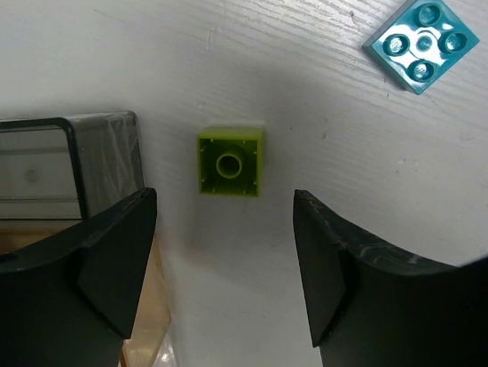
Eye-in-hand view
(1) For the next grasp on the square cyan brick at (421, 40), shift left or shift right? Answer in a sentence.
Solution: Aligning the TCP with the square cyan brick at (421, 40) requires a shift to the right.
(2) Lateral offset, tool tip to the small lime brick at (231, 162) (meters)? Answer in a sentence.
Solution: Lining my fingers up with the small lime brick at (231, 162) takes a sideways move of 0.003 m to the right.
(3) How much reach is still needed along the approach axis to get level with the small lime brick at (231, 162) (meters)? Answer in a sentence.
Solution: Along the gripper's pointing direction, the small lime brick at (231, 162) lies ahead of the fingertips by 0.030 m.
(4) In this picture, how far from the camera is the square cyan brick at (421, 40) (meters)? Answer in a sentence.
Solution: The square cyan brick at (421, 40) sits 0.146 m from the camera.
